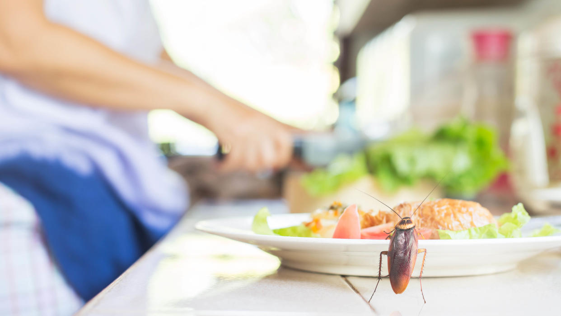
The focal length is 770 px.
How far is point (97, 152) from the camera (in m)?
0.825
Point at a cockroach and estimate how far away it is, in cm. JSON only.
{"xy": [403, 252], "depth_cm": 42.4}
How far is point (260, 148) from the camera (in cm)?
82.2
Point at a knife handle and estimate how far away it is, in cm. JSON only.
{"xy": [295, 149], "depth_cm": 116.8}
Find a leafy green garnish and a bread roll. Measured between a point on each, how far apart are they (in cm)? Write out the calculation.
Leafy green garnish: at (422, 162), depth ≈ 84.2 cm
Bread roll: at (436, 214), depth ≈ 48.0 cm
Difference across the image ≈ 6.6 cm
Depth difference = 84.2 − 48.0 = 36.2 cm
Straight-line distance = √(difference across the image² + depth difference²) = √(6.6² + 36.2²) = 36.8 cm
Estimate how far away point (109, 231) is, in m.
0.793
